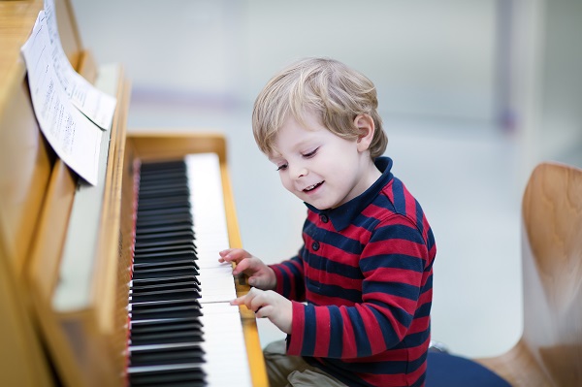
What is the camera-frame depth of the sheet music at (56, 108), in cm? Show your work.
Opposite edges: (26, 41), (96, 185)
Real size across the line of sight ≈ 20.6 cm
Size in the image = √((96 − 26)² + (185 − 41)²) = 160 px
Focal length ≈ 1560 px
Distance from the camera = focal length × real size ÷ size in the image = 1560 × 20.6 ÷ 160 = 200.9 cm
